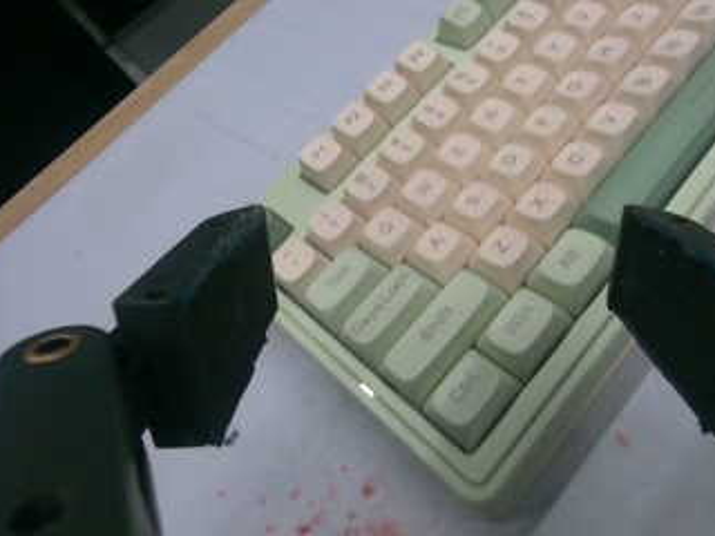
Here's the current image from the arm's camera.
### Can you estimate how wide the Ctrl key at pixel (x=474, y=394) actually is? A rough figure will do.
The real-world width of the Ctrl key at pixel (x=474, y=394) is close to 16 mm.

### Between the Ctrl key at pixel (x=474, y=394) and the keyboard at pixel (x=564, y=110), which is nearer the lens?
Comparing the keyboard at pixel (x=564, y=110) and the Ctrl key at pixel (x=474, y=394), the smaller distance from the camera belongs to the Ctrl key.

